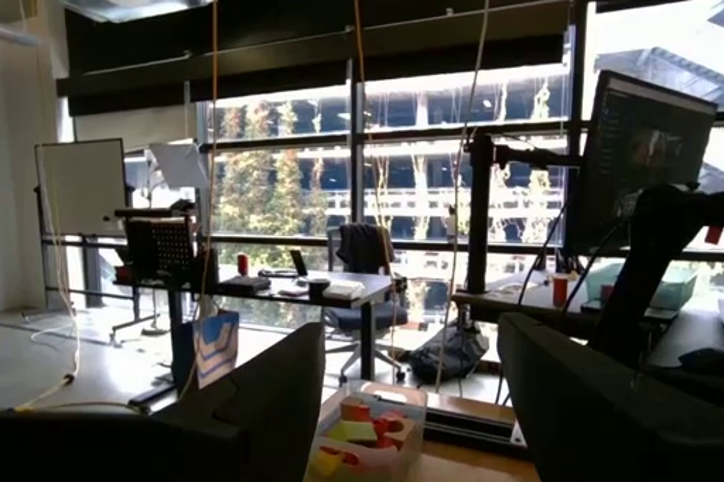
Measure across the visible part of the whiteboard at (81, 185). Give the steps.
Real size ~ 71.1 cm
Edge pixels: (78, 143), (85, 233)
Size in pixels = sqrt((85 - 78)**2 + (233 - 143)**2) = 90 px
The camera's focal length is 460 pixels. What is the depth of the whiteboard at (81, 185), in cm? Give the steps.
Depth = focal length * real size / size in pixels = 460 * 71.1 / 90 = 363.4 cm
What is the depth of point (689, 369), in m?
0.873
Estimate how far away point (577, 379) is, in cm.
7.3
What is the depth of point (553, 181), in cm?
311.2
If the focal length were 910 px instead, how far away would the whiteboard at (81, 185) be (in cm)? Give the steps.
Depth = focal length * real size / size in pixels = 910 * 71.1 / 90 = 718.9 cm
